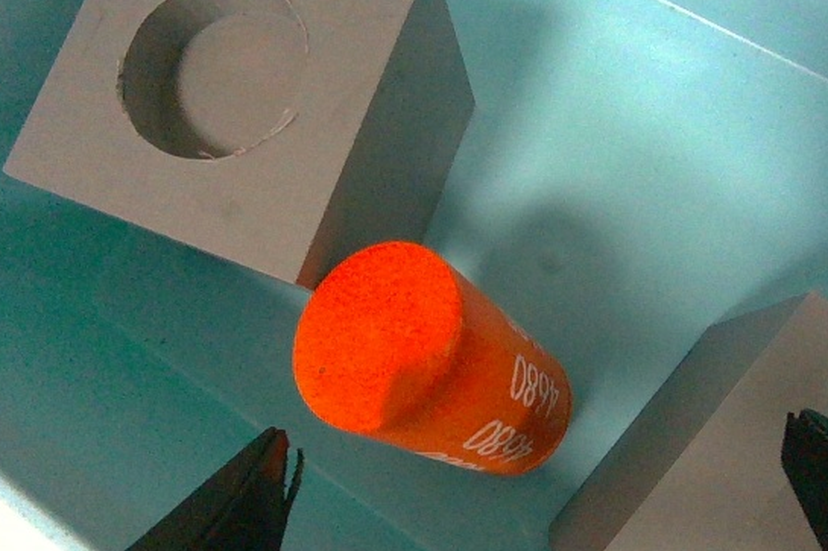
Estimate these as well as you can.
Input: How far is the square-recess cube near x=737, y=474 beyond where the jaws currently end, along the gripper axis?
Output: 1.6 centimeters.
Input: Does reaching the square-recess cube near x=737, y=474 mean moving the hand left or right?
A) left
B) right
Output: B)
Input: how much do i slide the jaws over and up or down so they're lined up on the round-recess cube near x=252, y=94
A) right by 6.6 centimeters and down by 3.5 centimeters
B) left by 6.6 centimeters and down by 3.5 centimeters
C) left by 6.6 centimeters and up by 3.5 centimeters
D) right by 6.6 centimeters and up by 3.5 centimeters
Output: C)
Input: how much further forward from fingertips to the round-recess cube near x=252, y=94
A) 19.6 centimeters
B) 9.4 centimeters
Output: B)
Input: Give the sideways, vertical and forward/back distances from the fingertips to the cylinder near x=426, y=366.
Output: Left by 1.5 centimeters, up by 0.4 centimeters and forward by 1.3 centimeters.
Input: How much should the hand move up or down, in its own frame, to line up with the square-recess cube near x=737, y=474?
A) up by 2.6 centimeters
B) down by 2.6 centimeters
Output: B)
